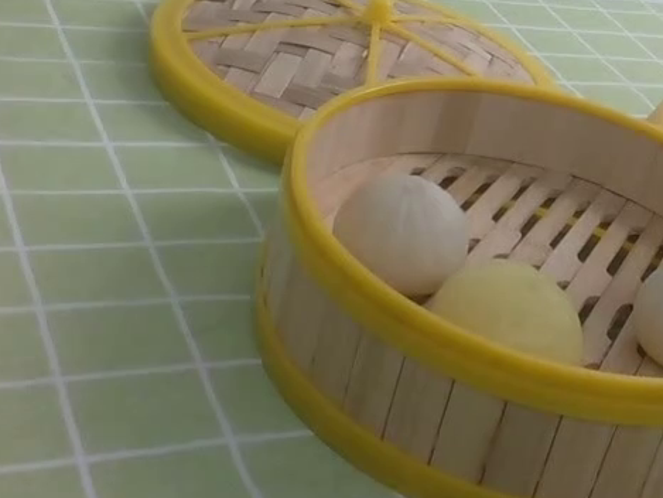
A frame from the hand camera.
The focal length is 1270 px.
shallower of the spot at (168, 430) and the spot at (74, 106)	the spot at (168, 430)
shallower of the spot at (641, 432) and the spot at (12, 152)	the spot at (641, 432)
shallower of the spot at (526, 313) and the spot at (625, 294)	the spot at (526, 313)
